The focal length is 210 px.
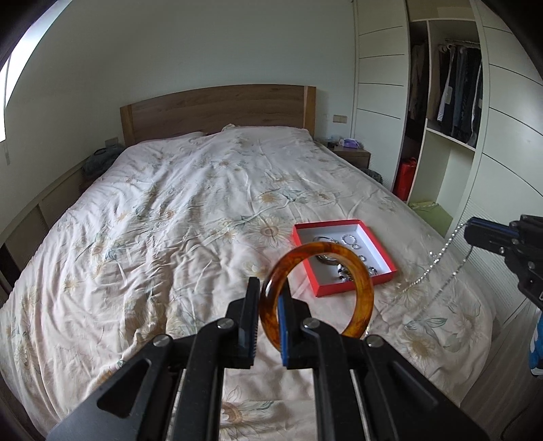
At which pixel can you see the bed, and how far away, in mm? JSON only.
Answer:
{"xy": [190, 217], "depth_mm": 611}

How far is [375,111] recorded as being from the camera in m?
1.546

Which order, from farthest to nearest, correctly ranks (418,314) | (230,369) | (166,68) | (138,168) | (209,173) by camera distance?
(166,68), (138,168), (209,173), (418,314), (230,369)

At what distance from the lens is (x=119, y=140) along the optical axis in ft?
5.034

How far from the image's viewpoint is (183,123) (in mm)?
1603

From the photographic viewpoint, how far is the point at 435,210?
56.53 inches

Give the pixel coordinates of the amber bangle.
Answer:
[365, 300]

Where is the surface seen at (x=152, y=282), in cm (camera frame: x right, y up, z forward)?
(-26.3, -12.2, 40.7)

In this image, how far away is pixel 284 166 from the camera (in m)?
1.045

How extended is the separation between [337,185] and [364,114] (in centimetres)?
148.8

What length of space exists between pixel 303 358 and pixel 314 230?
504mm

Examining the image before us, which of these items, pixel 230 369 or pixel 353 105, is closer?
pixel 230 369

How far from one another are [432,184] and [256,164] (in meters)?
1.594

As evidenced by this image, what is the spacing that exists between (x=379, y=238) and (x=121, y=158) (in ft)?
5.632

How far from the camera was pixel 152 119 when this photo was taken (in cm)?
150.8

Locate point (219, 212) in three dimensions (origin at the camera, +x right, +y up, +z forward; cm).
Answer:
(-15.9, 5.0, 65.8)

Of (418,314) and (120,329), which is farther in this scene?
(418,314)

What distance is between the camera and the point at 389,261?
44.1 cm

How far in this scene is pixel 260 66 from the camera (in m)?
1.482
